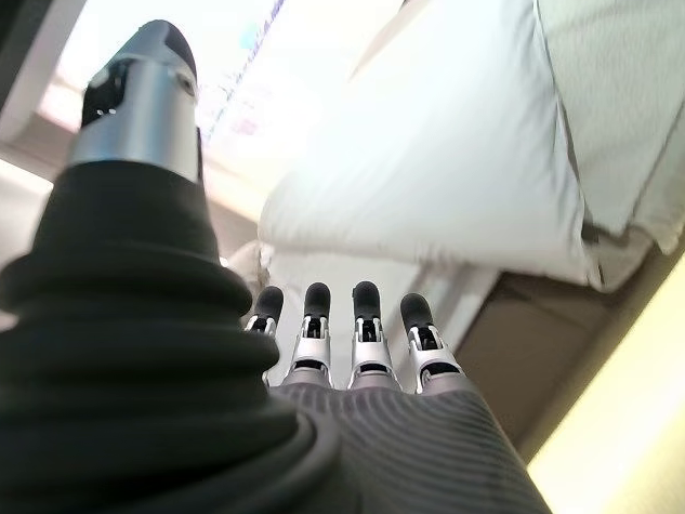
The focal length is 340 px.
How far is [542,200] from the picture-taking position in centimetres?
50.6

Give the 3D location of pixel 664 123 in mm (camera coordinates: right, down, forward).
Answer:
(454, -191, 513)

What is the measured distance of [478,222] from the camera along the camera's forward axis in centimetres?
54.7

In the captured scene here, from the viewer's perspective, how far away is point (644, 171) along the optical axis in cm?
51.6

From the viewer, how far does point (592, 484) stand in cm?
59.2

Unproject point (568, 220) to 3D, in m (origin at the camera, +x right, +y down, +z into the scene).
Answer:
(0.306, -0.053, 0.492)

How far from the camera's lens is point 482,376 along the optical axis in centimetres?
61.6

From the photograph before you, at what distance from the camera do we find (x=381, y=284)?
0.699 metres

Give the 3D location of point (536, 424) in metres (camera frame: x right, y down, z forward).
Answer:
(0.277, 0.239, 0.540)

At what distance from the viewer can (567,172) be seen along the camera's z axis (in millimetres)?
508

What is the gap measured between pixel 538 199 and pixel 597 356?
0.238 metres

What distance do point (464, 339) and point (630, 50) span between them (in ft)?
1.712

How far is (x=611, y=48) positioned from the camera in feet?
1.774

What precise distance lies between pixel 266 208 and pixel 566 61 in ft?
3.526

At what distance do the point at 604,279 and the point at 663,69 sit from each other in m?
0.318

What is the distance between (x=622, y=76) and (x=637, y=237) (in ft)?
0.804

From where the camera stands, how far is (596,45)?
1.797ft

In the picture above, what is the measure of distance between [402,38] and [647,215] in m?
0.837
